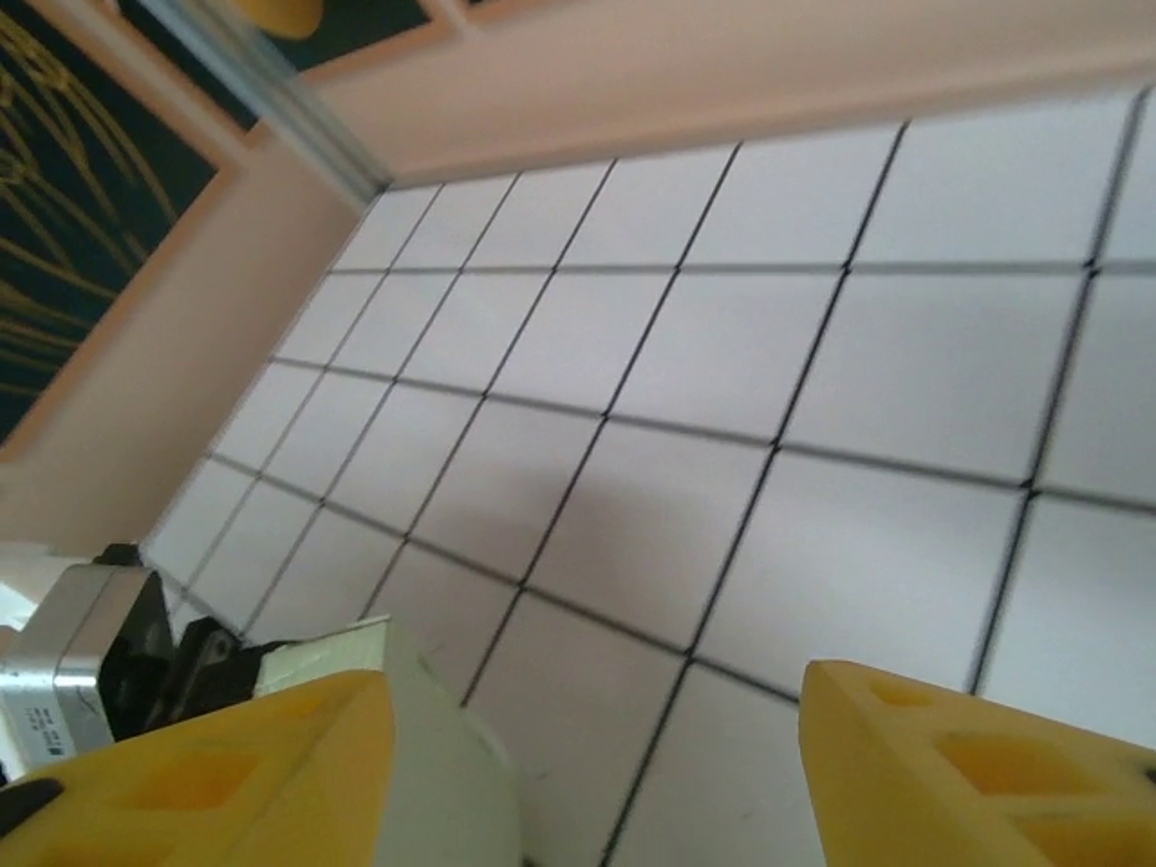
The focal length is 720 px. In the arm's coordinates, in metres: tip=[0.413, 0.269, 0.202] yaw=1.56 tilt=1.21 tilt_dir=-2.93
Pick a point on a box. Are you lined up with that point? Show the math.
Box: pixel (425, 768)
Where the gripper would land, going straight down: below the image
Error right in the image ≈ -0.112 m
Error up in the image ≈ 0.027 m
Image right, in the arm's axes = (cos(yaw), sin(yaw)) = (cos(1.56), sin(1.56)) = (0.011, 1.000)
Image up, in the arm's axes = (-sin(yaw), cos(yaw)) = (-1.000, 0.011)
Move = error right × image right + error up × image up = -0.112 × (0.011, 1.000) + 0.027 × (-1.000, 0.011) = (-0.028, -0.112) m
Goal = tip + move = (0.413, 0.269) + (-0.028, -0.112) = (0.385, 0.157) m
Length of the move = √((-0.028)² + (-0.112)²) = 0.115 m
Lined up (within 0.02 m)? 0.115 ≥ 0.02, so no
